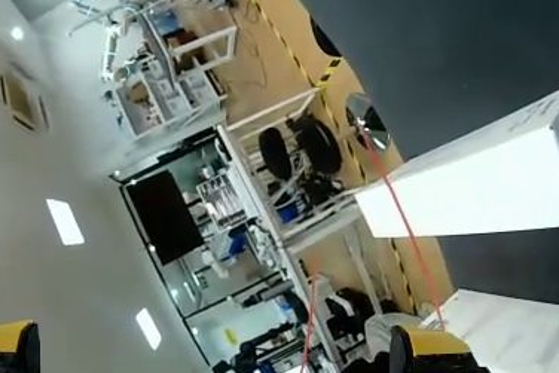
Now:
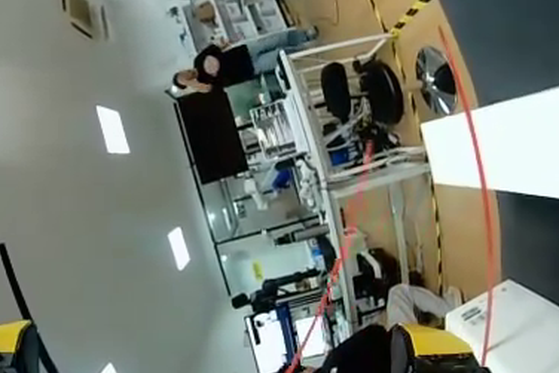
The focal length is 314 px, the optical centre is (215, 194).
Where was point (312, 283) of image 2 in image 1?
[288, 336]
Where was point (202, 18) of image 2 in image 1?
[137, 99]
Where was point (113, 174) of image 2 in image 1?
[71, 264]
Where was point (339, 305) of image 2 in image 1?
[320, 350]
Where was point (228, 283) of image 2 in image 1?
[204, 353]
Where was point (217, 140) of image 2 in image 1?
[169, 219]
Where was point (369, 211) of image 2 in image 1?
[328, 256]
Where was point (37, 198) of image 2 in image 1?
[5, 297]
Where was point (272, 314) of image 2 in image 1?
out of view
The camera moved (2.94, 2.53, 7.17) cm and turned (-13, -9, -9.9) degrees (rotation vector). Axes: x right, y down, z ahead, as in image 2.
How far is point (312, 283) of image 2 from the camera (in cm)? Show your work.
In image 1: (288, 336)
Lens distortion: too large to triangulate
Estimated depth ≈ 336.0 cm
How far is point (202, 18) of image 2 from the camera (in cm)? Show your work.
In image 1: (137, 99)
Lens distortion: too large to triangulate
Estimated depth ≈ 398.9 cm
